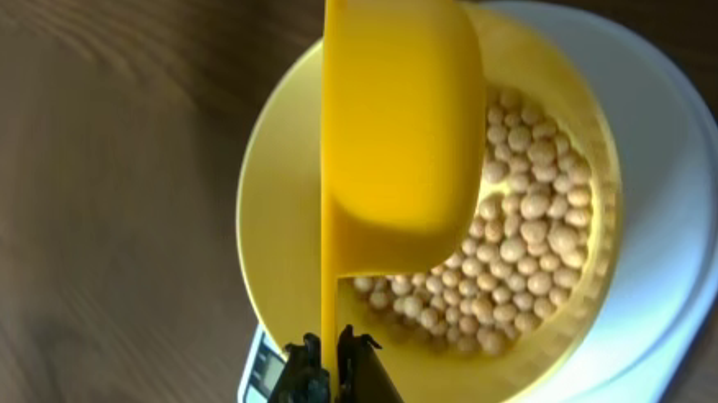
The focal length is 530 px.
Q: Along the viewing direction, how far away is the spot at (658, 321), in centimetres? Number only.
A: 15.9
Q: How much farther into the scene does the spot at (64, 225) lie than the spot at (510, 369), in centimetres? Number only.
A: 25.3
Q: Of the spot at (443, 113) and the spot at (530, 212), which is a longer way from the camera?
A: spot at (530, 212)
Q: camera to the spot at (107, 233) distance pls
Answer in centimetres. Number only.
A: 36.8
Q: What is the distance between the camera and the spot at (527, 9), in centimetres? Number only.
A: 18.6
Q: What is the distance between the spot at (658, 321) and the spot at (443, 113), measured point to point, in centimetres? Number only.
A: 10.7
